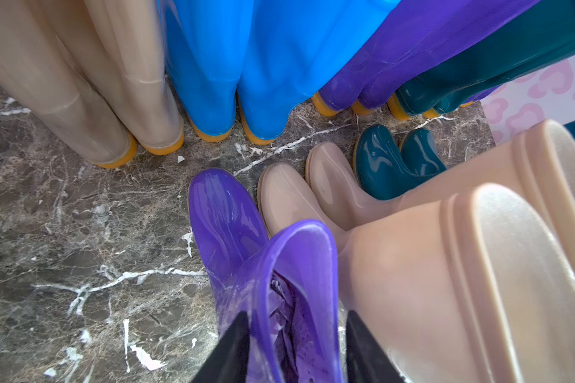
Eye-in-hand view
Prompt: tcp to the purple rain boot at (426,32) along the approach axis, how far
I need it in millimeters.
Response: 210

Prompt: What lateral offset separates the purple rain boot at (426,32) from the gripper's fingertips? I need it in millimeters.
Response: 133 to the right

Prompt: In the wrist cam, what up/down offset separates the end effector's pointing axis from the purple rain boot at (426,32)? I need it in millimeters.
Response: 127 up

